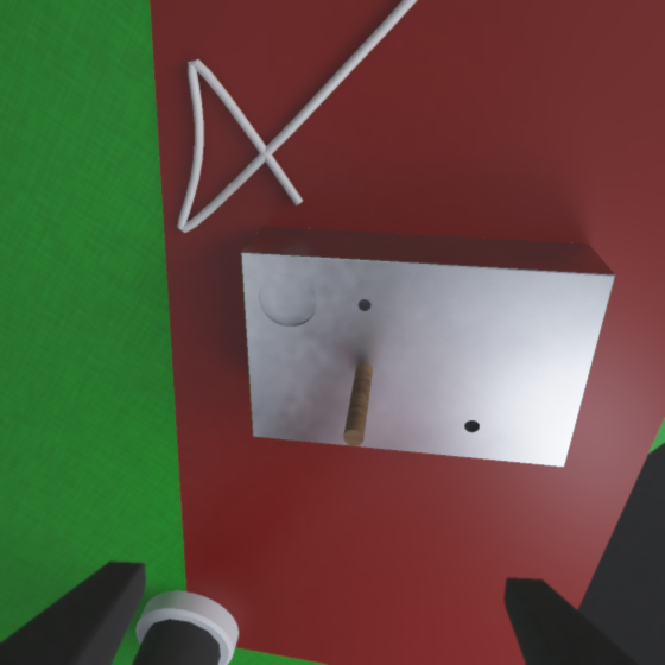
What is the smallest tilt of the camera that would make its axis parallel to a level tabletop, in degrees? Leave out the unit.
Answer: 61
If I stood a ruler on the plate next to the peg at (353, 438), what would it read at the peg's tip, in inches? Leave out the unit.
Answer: 2.4
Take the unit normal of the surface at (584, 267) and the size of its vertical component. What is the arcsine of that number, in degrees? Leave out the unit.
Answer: 1
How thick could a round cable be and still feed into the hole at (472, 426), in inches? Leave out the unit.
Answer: 0.3
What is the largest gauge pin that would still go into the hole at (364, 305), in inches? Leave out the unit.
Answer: 0.3
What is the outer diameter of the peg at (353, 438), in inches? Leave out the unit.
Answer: 0.4
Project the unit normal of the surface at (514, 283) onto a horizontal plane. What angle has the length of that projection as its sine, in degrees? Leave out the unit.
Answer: 0
